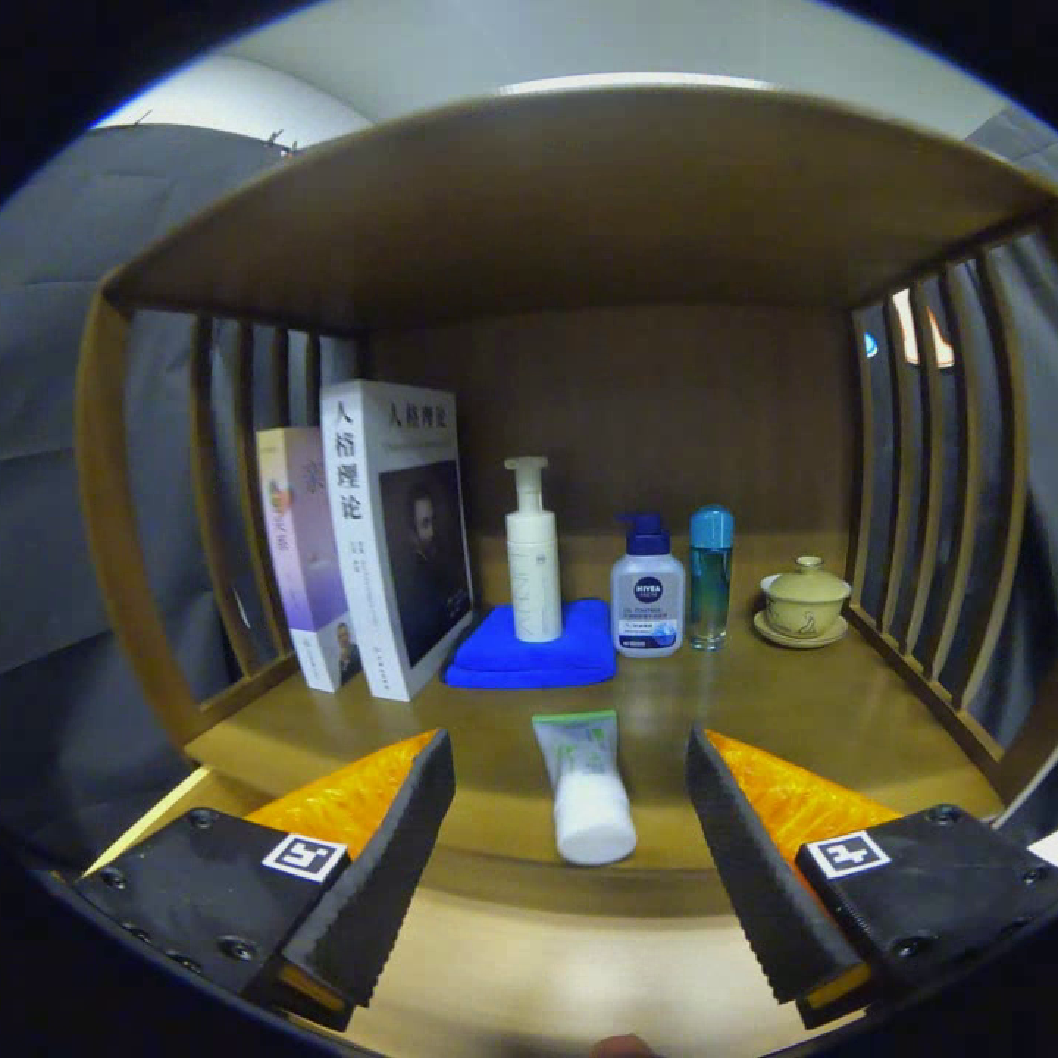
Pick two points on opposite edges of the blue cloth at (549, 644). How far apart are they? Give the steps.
True span ≈ 12.6 cm
Opposite edges: (456, 654), (610, 639)
Span in the image = √((610 - 456)² + (654 - 639)²) = 155 px
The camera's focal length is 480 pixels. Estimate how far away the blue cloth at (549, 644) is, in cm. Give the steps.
Distance from the camera = focal length × true span / span in the image = 480 × 12.6 / 155 = 39.0 cm
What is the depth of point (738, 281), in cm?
35.3
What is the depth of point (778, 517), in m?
0.472
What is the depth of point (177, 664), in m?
0.241
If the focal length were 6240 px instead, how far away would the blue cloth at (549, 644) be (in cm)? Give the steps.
Distance from the camera = focal length × true span / span in the image = 6240 × 12.6 / 155 = 507.3 cm
